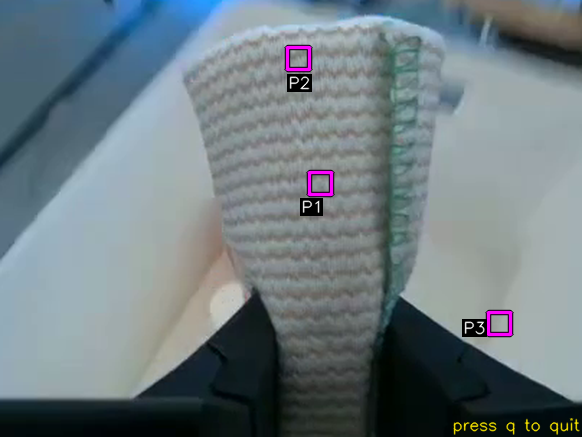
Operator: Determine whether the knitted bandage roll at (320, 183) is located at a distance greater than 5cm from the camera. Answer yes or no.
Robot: yes
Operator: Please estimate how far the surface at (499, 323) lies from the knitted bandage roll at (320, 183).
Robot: 40.6cm
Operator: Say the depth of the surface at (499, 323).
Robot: 42.8cm
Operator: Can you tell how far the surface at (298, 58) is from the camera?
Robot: 7.7cm
